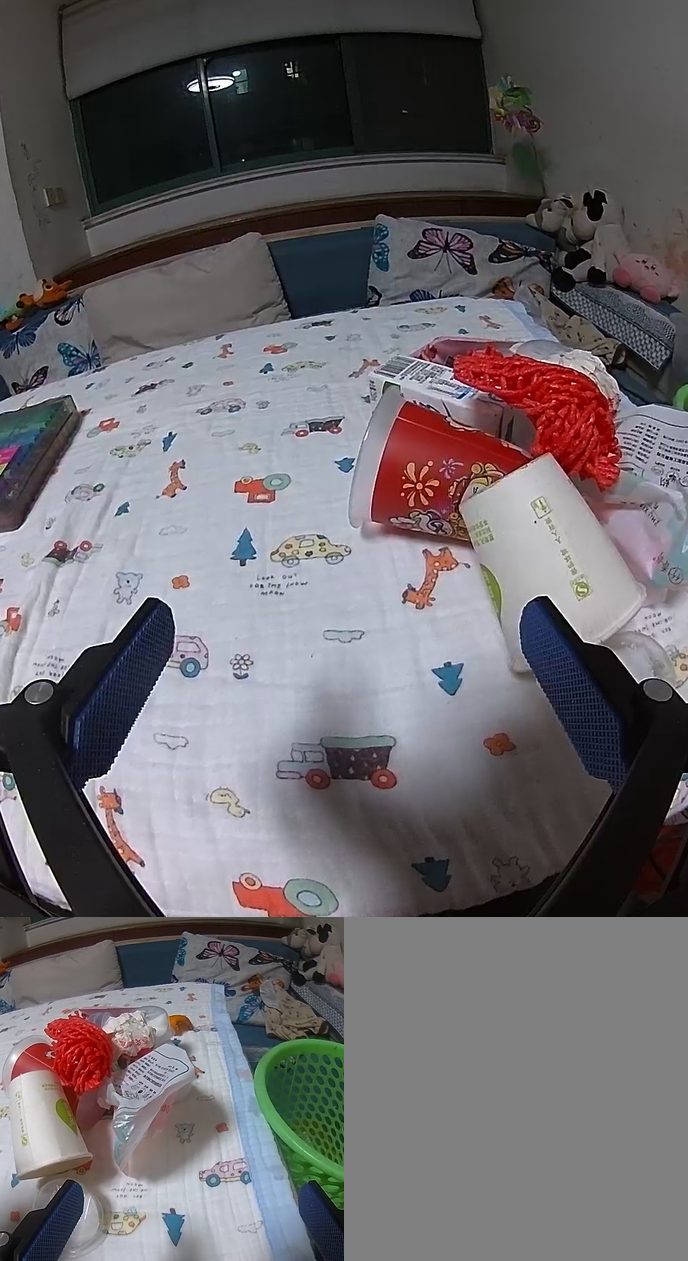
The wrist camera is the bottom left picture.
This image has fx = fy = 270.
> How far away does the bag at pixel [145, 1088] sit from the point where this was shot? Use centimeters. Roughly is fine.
Maybe 22 cm.
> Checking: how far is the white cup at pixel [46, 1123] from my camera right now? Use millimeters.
195 mm or so.
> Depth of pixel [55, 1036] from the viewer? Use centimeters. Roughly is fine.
About 24 cm.
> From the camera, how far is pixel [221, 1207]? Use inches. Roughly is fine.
Its depth is about 8 in.
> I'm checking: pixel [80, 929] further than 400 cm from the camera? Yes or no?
No.
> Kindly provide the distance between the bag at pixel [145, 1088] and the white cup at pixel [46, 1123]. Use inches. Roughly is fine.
About 3 in.
